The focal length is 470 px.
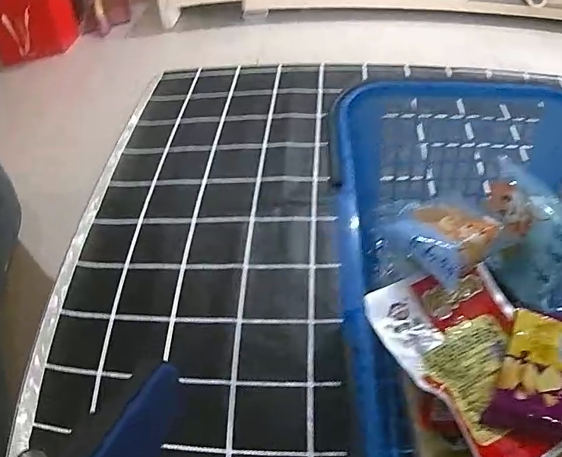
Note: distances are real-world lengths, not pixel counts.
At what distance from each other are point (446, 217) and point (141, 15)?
191.2cm

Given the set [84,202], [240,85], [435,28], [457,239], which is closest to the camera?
[457,239]

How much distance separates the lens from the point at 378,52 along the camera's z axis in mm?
1393

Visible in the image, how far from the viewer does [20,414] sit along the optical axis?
0.293 m

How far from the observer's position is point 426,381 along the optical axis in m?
0.240

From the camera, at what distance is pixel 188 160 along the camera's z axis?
17.72 inches

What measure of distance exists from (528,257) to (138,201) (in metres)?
0.332

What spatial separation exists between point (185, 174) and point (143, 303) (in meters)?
0.139

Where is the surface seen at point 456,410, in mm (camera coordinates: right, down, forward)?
(93, 102, 230)

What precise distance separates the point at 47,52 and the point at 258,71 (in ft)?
5.125

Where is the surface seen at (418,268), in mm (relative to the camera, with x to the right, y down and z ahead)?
(88, 26, 292)

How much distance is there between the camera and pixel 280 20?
63.01 inches

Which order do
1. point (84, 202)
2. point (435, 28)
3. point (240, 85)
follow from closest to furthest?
point (240, 85)
point (84, 202)
point (435, 28)

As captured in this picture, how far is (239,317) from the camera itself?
1.086ft

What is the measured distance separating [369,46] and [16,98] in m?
1.298

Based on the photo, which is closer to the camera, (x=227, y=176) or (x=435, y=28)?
(x=227, y=176)

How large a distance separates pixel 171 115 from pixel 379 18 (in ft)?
4.306

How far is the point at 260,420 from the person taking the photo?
28.0 centimetres

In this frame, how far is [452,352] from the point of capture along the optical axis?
253 millimetres

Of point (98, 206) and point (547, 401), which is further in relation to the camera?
point (98, 206)

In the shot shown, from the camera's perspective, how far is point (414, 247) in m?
0.276

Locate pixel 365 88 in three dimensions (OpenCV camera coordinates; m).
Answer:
(0.050, -0.086, 0.273)

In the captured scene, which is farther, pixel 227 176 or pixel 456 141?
pixel 227 176
